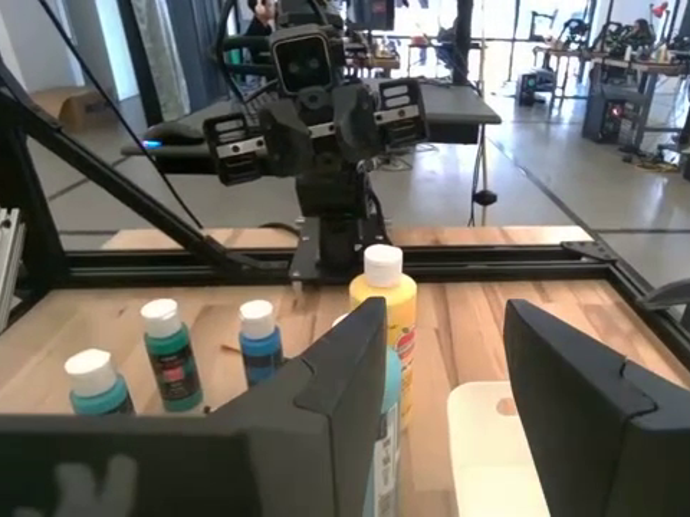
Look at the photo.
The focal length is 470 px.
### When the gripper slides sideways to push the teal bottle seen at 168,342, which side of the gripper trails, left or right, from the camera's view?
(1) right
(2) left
1

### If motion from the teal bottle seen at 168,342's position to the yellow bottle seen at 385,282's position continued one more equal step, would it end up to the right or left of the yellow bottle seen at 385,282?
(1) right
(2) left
1

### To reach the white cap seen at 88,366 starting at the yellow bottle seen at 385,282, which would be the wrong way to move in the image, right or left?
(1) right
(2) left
1

